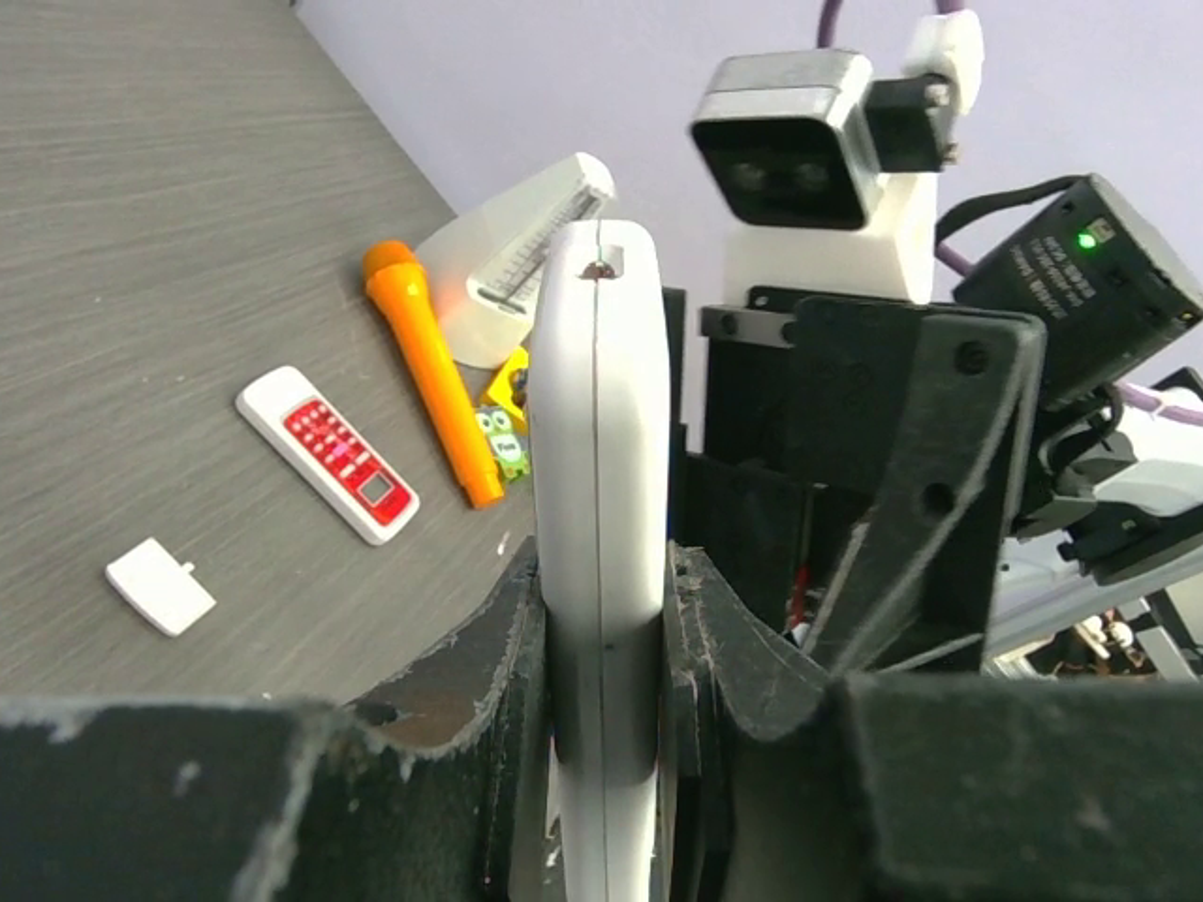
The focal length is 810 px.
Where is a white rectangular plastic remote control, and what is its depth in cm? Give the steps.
Pixel: (282, 404)
Opposite edges: (257, 380), (402, 527)
Size in pixels = √((402 - 257)² + (527 - 380)²) = 206 px
Actual size ≈ 13.5 cm
Distance from the camera = focal length × actual size / size in pixels = 810 × 13.5 / 206 = 53.1 cm
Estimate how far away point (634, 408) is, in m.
0.093
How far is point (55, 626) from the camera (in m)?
0.379
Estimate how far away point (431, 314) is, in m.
0.666
